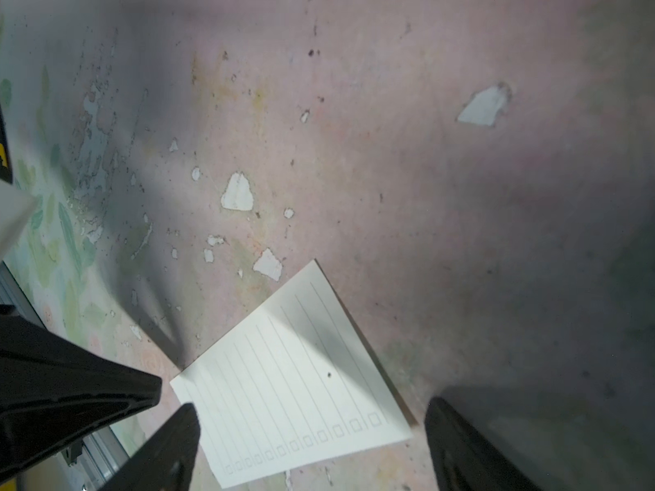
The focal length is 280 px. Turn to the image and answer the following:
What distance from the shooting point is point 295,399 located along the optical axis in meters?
0.125

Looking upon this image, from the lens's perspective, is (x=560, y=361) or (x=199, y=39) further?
(x=199, y=39)

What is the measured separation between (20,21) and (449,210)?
1.195 feet

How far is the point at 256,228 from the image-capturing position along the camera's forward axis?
124 millimetres

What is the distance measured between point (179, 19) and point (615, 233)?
0.605 feet

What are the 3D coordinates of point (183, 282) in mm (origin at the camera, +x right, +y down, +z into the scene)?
(-85, 20, 155)

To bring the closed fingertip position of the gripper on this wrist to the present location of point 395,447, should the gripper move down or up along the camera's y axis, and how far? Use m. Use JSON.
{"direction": "down", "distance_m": 0.018}

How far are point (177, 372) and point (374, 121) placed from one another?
0.178 m

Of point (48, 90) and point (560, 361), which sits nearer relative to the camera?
point (560, 361)

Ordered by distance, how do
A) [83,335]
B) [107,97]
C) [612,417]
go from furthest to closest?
[83,335] > [107,97] > [612,417]

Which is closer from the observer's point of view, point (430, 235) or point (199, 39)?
point (430, 235)

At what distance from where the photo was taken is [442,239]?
0.090 meters

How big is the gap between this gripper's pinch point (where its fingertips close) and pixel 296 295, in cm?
4.2

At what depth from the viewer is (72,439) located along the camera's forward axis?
0.123 m

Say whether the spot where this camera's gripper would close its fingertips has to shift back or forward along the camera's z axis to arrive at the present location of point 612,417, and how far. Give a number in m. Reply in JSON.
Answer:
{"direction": "back", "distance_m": 0.017}

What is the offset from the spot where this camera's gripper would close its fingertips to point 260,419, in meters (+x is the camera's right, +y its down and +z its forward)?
(-0.028, 0.030, 0.044)

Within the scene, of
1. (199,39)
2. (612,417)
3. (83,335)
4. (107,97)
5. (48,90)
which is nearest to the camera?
(612,417)

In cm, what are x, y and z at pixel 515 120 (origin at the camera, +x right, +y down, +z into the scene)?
(5.0, -3.1, 7.9)

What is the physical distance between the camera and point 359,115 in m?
0.098

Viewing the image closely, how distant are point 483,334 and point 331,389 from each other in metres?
0.062

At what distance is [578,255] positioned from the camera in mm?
76

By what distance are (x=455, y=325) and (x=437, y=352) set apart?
0.035 ft

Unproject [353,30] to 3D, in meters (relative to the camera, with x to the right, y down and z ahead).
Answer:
(0.008, -0.067, 0.096)

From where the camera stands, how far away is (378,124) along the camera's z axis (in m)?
0.095

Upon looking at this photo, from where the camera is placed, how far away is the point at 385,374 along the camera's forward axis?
0.103m

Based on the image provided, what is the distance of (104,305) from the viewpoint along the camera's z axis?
0.208 m

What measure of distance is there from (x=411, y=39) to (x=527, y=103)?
3.7 centimetres
